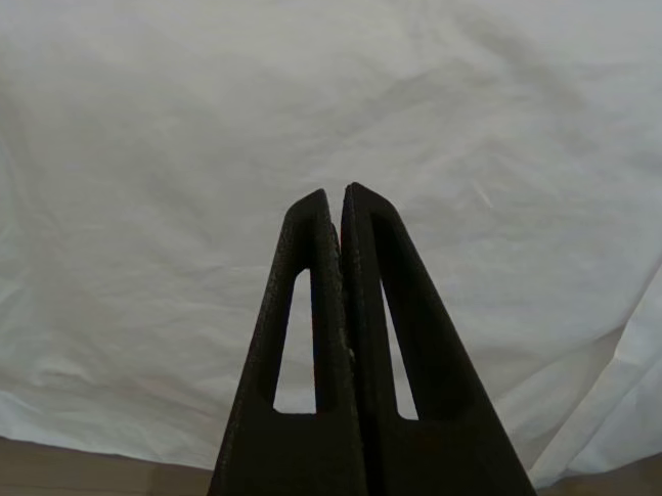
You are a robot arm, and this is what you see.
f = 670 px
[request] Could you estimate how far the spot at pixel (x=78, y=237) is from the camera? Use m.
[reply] roughly 0.420 m
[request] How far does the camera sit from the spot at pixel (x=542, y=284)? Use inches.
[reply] roughly 16.1 in
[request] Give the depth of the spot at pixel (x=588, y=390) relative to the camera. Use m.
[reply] roughly 0.419 m
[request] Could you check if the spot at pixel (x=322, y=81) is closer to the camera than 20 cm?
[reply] no
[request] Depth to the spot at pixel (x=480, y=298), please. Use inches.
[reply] roughly 16.4 in
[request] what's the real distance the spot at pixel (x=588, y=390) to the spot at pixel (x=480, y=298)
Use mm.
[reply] roughly 86 mm
